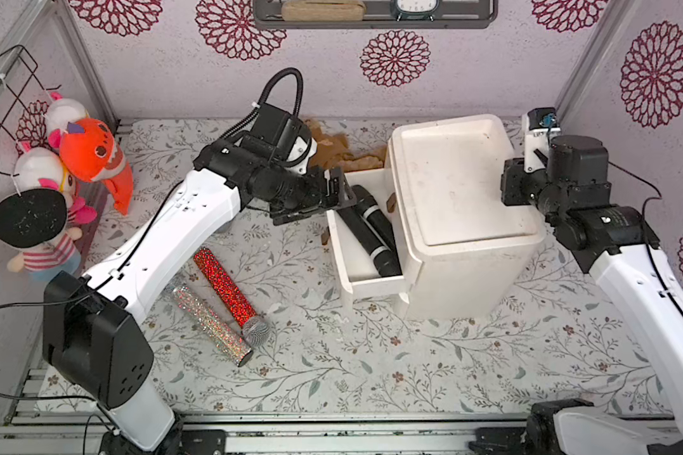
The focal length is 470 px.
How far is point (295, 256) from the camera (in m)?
0.99
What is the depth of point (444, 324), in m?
0.90
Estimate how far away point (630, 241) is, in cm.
51.8
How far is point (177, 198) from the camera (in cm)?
52.9
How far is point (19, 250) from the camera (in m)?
0.80
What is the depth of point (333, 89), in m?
1.22
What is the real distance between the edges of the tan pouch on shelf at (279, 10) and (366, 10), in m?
0.17
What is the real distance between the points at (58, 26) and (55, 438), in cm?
80.0
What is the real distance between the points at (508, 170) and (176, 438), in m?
0.61
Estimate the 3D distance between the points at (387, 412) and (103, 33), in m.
0.98
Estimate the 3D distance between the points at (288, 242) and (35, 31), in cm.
65.3
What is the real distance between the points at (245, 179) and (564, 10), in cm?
87.8
